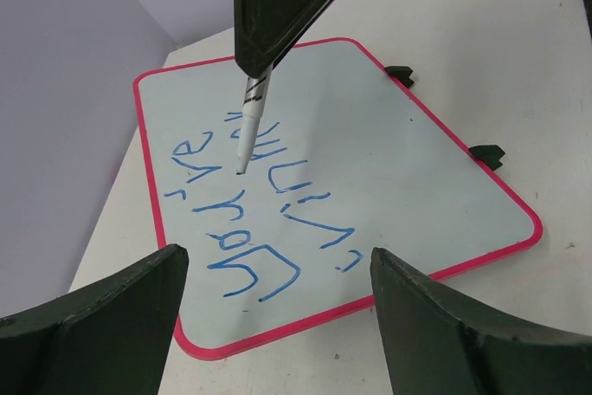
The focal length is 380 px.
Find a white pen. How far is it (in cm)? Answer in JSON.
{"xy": [254, 104], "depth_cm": 17.5}
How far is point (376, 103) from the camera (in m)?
0.386
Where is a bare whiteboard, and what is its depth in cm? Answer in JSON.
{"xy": [365, 179], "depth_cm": 31.4}
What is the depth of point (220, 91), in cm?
40.2
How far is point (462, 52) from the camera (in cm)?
42.0
